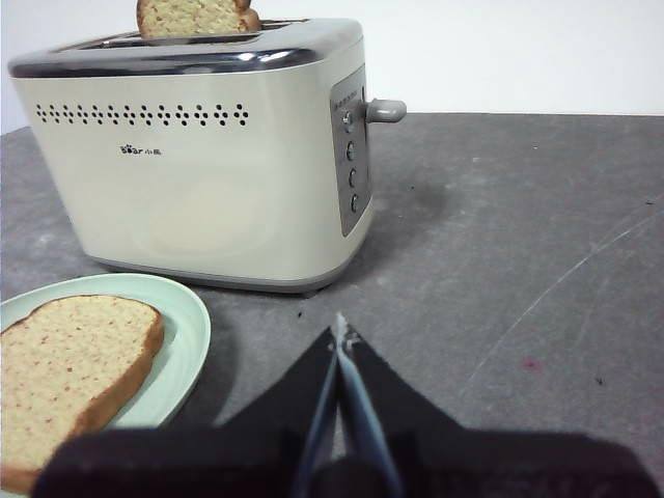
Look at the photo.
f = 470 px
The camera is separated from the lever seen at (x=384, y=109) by 13.7in.
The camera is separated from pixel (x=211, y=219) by 12.9in.
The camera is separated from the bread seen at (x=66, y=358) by 11.4in.
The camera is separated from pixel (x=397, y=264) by 15.4in.
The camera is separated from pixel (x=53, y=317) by 12.8in.
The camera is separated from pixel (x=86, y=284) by 14.2in.
